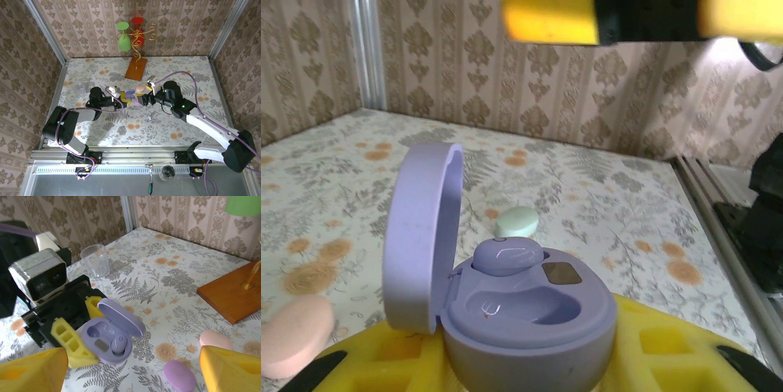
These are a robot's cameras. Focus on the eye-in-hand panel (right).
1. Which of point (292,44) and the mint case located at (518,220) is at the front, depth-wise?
The mint case located at (518,220)
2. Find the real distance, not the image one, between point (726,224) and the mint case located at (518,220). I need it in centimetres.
Approximately 31.8 cm
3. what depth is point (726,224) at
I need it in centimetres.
Approximately 46.6 cm
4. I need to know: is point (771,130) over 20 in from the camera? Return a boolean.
True
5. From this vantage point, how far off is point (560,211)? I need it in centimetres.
Approximately 45.6 cm
